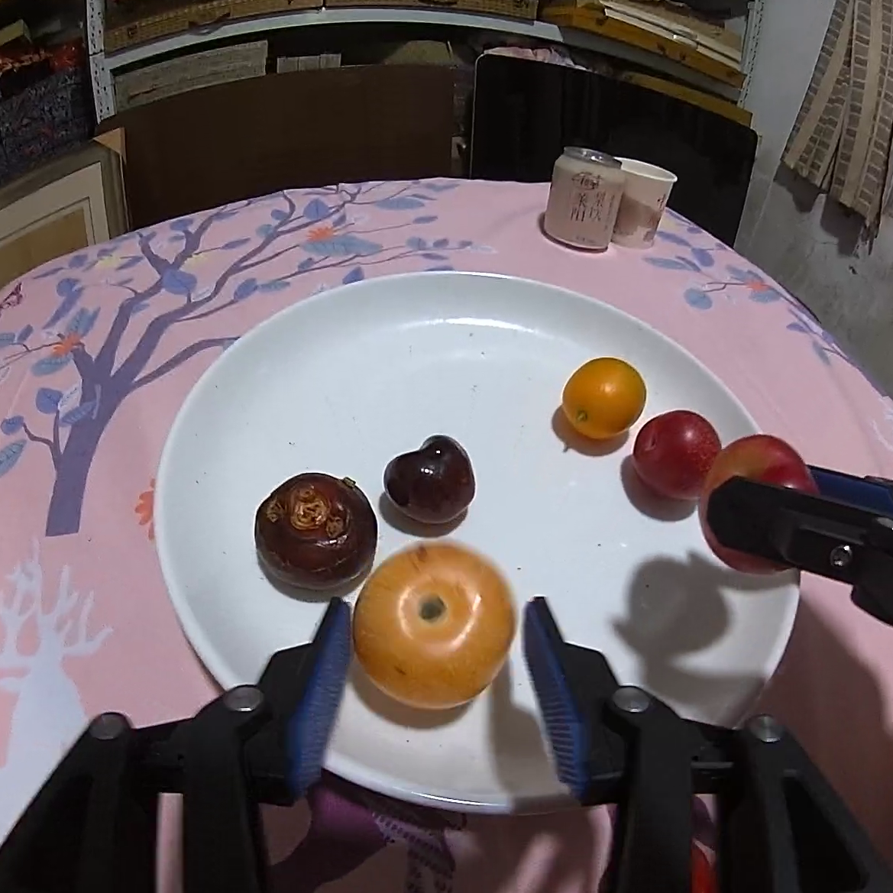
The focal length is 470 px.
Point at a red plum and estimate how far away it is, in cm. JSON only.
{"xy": [674, 454], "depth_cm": 16.7}
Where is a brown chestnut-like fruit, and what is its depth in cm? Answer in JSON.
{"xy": [315, 529], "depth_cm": 14.5}
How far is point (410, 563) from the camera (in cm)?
12.1
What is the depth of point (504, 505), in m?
0.187
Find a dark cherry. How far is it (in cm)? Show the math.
Position in the image: (430, 479)
Edges: (394, 507), (471, 462)
Apparent size = √((471 - 394)² + (507 - 462)²) = 89 px
Physical size ≈ 3.2 cm
Depth = focal length × physical size / apparent size = 470 × 3.2 / 89 = 16.9 cm
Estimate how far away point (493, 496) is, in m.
0.190
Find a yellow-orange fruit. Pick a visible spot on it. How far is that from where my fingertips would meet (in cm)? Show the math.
Where the fingertips would meet: at (434, 617), depth ≈ 13.1 cm
Yellow-orange fruit: at (434, 635), depth ≈ 10.8 cm
Forward = object depth - fingertip depth = 10.8 - 13.1 = -2.3 cm
Right of the fingertips ≈ 0.0 cm
Down from the fingertips ≈ -0.1 cm
Straight-line distance = √(forward² + right² + down²) = √((-2.3)² + 0.0² + (-0.1)²) = 2.3 cm
